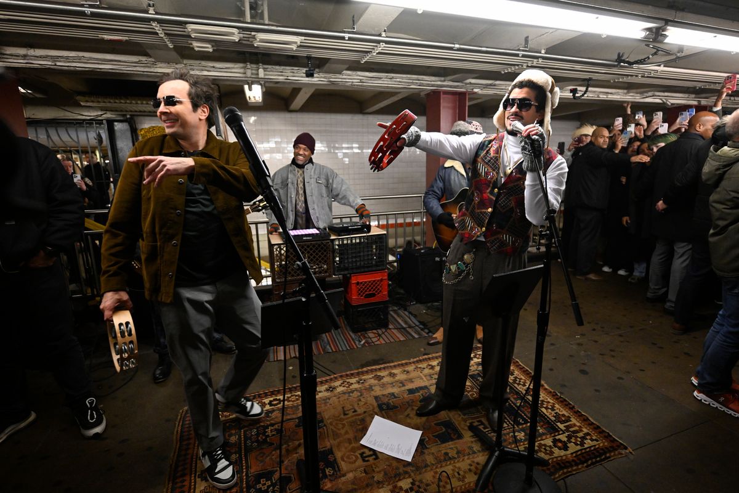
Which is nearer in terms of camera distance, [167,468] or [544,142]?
[544,142]

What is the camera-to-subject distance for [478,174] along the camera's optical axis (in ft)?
6.61

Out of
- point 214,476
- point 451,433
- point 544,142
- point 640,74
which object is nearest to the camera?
point 544,142

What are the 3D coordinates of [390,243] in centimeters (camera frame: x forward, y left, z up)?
(903, -51, 8)

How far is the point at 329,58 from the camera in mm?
4109

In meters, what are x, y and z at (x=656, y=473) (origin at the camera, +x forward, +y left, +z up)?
(1.98, -1.55, -1.23)

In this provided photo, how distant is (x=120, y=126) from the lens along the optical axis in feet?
19.3

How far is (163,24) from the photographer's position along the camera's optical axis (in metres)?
2.93

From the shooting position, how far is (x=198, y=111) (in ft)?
5.82

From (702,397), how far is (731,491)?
0.87 metres

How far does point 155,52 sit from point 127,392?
335 centimetres

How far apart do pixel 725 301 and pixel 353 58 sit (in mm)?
3766

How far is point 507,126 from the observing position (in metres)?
1.90

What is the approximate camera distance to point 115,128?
229 inches

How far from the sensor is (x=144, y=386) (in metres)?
2.91

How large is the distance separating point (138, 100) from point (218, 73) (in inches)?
72.9

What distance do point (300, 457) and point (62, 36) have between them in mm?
4143

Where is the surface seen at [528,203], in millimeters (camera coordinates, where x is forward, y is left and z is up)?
(1749, -762, 205)

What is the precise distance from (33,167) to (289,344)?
192 cm

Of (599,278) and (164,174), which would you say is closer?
(164,174)

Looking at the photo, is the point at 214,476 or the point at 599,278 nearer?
the point at 214,476

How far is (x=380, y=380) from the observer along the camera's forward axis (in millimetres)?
2871

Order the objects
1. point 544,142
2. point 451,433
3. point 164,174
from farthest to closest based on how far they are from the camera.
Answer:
1. point 451,433
2. point 544,142
3. point 164,174
